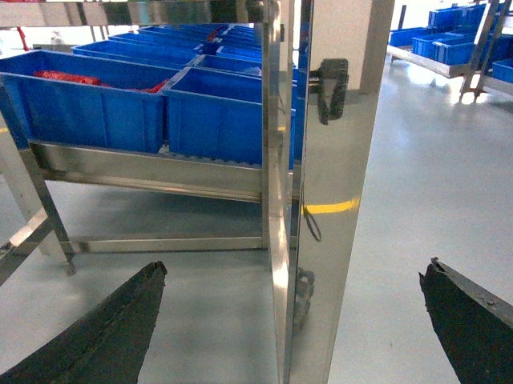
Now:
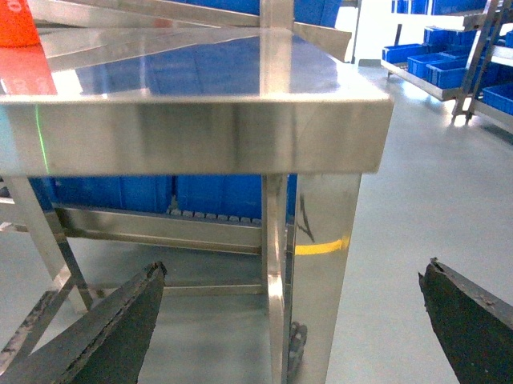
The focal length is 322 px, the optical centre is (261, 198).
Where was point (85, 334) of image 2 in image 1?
on the gripper
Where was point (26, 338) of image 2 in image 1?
out of view
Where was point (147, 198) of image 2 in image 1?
[137, 142]
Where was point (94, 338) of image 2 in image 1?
on the gripper
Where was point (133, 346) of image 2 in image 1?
on the gripper
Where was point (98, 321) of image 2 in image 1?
on the gripper
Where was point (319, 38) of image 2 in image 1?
out of view
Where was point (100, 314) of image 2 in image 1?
on the gripper
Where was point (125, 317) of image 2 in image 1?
on the gripper
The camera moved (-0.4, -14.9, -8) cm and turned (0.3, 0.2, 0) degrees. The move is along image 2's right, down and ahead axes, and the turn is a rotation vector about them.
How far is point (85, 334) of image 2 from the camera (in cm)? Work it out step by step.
In image 1: it moves with the camera, so can't triangulate
Depth by eye: about 7.1 cm
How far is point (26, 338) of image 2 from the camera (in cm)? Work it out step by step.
In image 1: out of view, so can't triangulate
Depth by eye: about 69.5 cm
